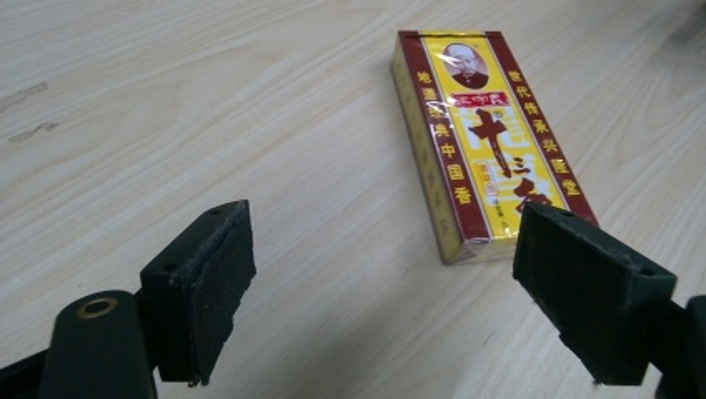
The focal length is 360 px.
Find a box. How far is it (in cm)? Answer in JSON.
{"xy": [493, 167], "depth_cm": 15.4}
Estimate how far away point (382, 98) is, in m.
0.20
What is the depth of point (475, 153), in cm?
15.7
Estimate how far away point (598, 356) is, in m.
0.07
